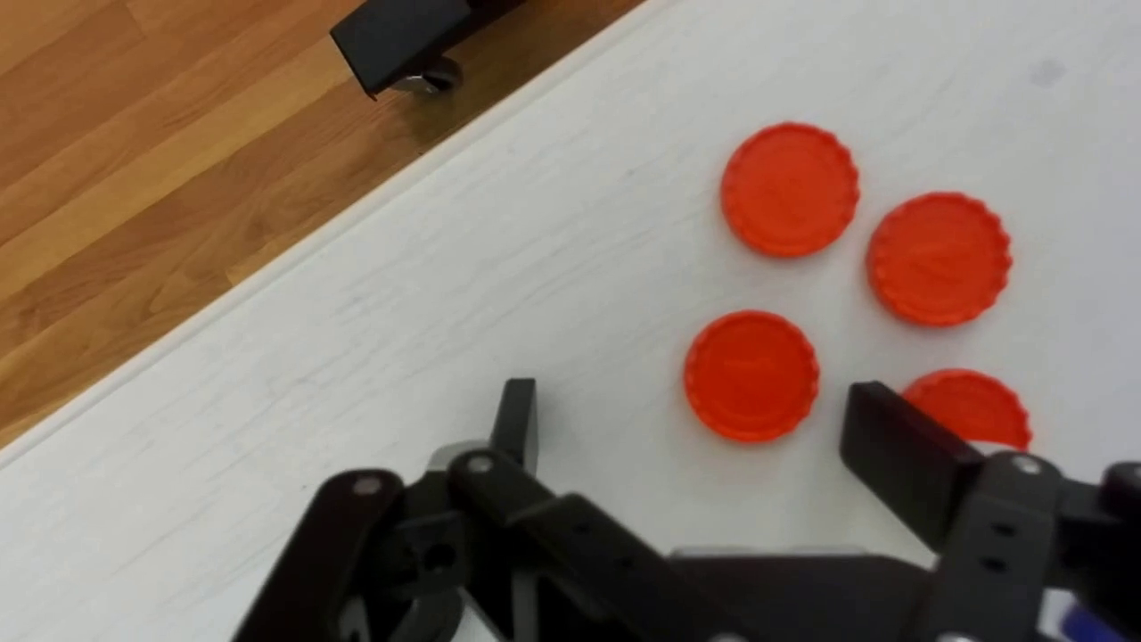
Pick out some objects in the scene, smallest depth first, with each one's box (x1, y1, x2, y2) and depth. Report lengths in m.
1. red plastic disc: [721, 123, 859, 257]; 0.153 m
2. red plastic disc: [866, 193, 1012, 326]; 0.154 m
3. red plastic disc: [903, 369, 1032, 450]; 0.154 m
4. red plastic disc: [684, 310, 819, 442]; 0.156 m
5. black caster base: [330, 0, 523, 98]; 0.636 m

